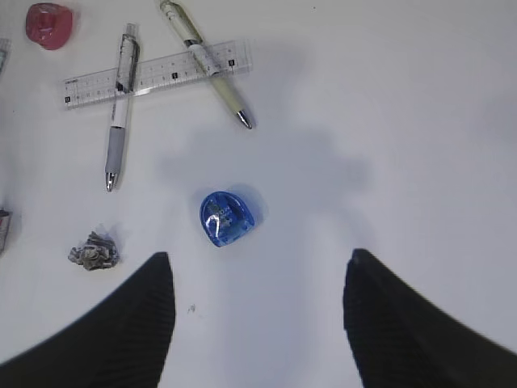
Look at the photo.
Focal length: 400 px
- lateral correction for the blue pencil sharpener: Left: 2.1 centimeters
- the blue pencil sharpener z-depth: 30.5 centimeters
